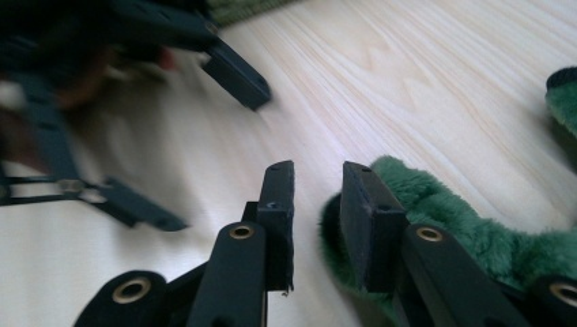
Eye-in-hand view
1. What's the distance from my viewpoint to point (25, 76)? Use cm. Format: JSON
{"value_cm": 11.6}
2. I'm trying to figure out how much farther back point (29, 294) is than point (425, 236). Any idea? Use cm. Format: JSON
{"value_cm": 7.2}
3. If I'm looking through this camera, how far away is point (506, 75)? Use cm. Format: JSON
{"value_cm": 17.9}
